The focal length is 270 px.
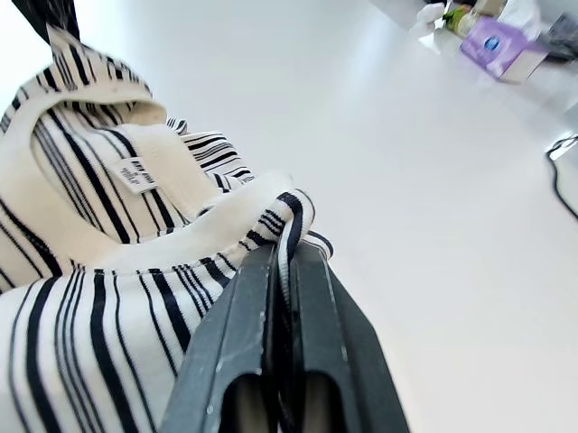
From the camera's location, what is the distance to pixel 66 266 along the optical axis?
107 mm

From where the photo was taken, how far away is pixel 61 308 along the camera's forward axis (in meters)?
0.09

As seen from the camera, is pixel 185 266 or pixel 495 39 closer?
pixel 185 266

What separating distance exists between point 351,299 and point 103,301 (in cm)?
8.3

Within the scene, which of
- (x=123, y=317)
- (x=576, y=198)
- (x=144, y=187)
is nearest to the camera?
(x=123, y=317)

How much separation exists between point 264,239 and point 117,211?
8.6 cm

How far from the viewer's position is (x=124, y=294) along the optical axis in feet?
0.32

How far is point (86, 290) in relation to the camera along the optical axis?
0.10m

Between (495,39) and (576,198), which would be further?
(495,39)

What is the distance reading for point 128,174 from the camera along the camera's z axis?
14.3cm

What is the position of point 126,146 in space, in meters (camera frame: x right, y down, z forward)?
(-0.089, -0.047, 0.151)

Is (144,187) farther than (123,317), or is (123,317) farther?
(144,187)

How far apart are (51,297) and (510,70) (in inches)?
30.17

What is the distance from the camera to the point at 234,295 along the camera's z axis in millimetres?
65

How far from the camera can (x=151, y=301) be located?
9.4 cm

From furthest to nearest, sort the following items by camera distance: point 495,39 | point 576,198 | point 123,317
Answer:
point 495,39
point 576,198
point 123,317

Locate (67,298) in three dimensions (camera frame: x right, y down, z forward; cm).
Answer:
(-7.5, 2.3, 9.4)

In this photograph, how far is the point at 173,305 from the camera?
0.09m

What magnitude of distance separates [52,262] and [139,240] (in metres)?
0.03

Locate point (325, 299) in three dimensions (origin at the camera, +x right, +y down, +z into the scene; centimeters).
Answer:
(0.9, 1.6, 6.4)

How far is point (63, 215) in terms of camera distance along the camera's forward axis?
4.74 inches

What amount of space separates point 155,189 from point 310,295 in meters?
0.12

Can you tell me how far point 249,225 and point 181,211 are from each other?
6.0 centimetres
